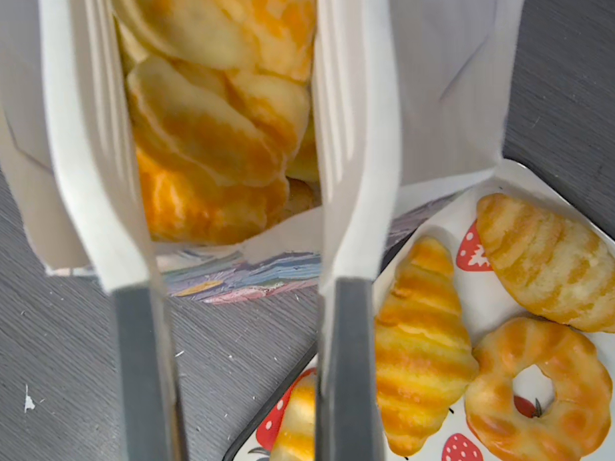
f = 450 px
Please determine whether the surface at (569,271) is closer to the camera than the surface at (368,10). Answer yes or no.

no

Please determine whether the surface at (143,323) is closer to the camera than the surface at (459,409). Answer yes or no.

yes

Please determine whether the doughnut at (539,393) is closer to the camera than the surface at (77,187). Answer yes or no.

no

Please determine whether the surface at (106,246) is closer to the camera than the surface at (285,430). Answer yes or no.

yes

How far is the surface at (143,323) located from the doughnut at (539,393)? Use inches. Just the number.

14.9

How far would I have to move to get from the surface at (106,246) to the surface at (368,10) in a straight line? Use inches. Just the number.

2.3

